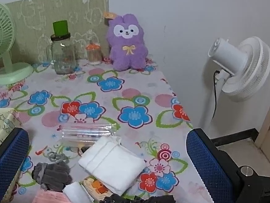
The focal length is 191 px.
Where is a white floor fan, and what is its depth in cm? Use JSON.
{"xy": [241, 69], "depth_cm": 61.4}
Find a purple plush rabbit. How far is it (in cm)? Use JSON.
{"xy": [127, 43], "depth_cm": 65.6}
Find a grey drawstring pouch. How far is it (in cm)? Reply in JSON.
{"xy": [52, 173], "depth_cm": 27.0}
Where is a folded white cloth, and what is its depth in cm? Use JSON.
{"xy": [112, 165], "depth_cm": 26.5}
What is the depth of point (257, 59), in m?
0.538
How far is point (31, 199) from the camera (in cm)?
25.1
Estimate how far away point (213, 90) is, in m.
0.898
